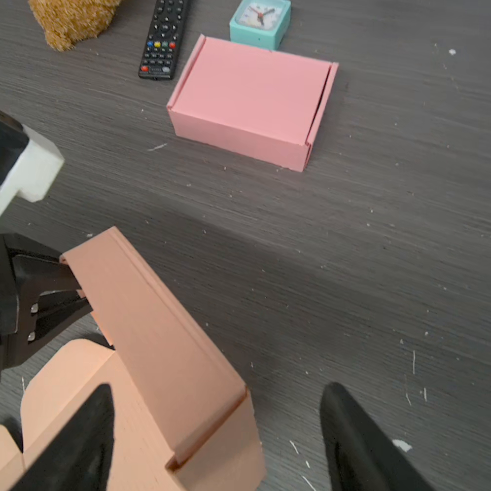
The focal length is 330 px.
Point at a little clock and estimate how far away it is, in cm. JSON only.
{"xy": [262, 15], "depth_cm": 40.4}
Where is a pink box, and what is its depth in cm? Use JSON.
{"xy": [249, 95], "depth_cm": 33.9}
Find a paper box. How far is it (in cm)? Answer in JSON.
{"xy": [187, 446], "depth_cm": 12.8}
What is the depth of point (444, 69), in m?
0.375
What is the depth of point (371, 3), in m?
0.428
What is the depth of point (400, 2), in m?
0.424
